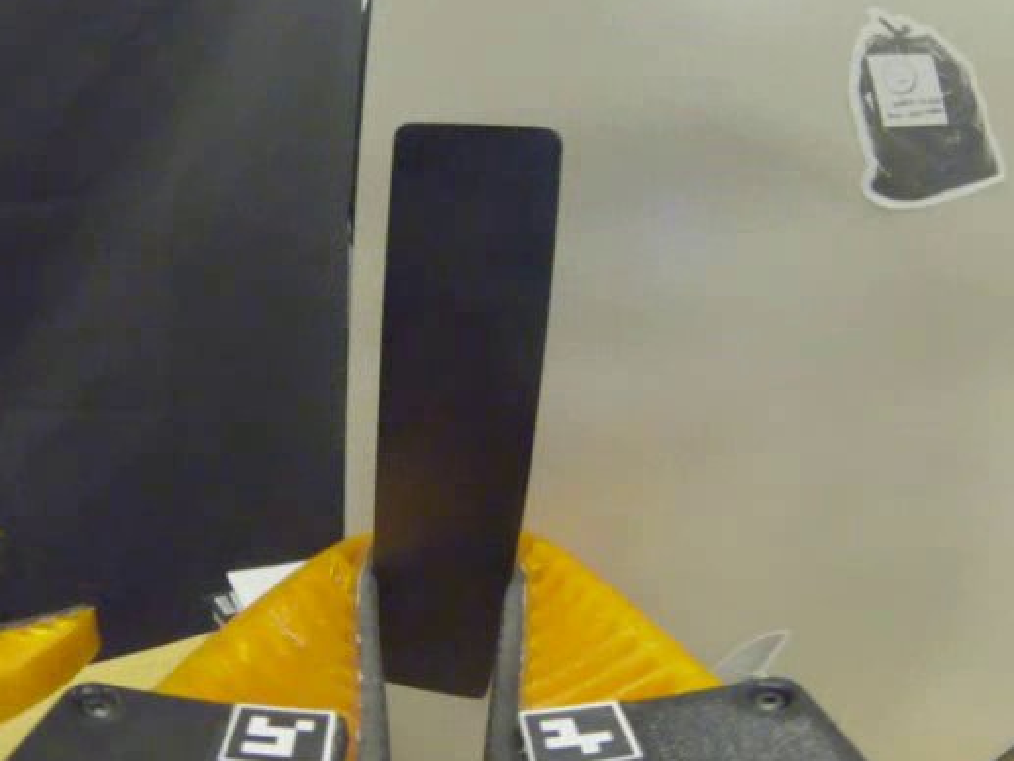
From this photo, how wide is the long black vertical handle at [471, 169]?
3.4 cm
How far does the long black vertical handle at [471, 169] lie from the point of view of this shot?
12.1 cm
